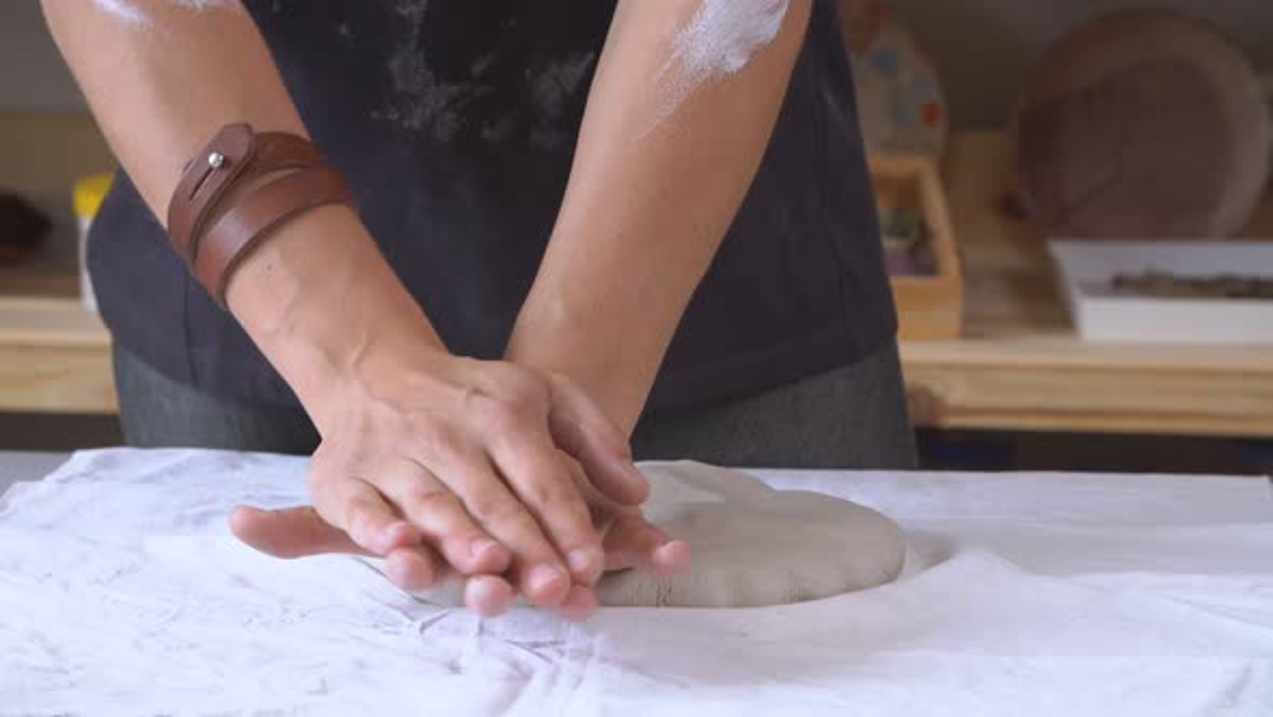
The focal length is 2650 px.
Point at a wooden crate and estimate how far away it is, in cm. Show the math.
Position in the image: (948, 281)
Edges: (907, 156), (939, 337)
Size in the image = √((939 - 907)² + (337 - 156)²) = 184 px
Physical size ≈ 12.3 cm
Depth = focal length · physical size / size in the image = 2650 · 12.3 / 184 = 177.1 cm
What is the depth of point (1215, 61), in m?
1.887
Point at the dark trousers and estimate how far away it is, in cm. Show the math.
Position in the image: (710, 430)
Edges: (121, 417), (911, 430)
Size in the image = √((911 - 121)² + (430 - 417)²) = 790 px
Physical size ≈ 37.0 cm
Depth = focal length · physical size / size in the image = 2650 · 37.0 / 790 = 124.1 cm
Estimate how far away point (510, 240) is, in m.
1.199
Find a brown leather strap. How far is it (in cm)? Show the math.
Position in the image: (262, 221)
Edges: (195, 271), (335, 171)
Size in the image = √((335 - 195)² + (271 - 171)²) = 172 px
Physical size ≈ 6.9 cm
Depth = focal length · physical size / size in the image = 2650 · 6.9 / 172 = 106.3 cm
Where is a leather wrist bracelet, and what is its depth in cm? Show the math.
Position in the image: (247, 208)
Edges: (178, 249), (313, 147)
Size in the image = √((313 - 178)² + (249 - 147)²) = 169 px
Physical size ≈ 6.8 cm
Depth = focal length · physical size / size in the image = 2650 · 6.8 / 169 = 106.6 cm
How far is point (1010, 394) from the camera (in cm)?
175.2
